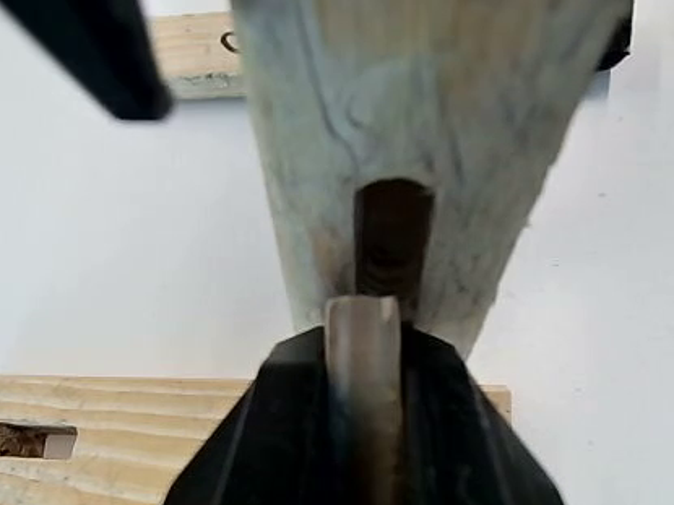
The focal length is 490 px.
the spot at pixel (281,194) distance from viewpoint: 8 centimeters.
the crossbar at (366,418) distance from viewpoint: 7 centimeters.
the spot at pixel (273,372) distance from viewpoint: 7 centimeters.
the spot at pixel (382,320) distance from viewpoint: 7 centimeters.
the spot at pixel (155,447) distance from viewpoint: 17 centimeters.
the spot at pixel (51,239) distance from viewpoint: 26 centimeters.
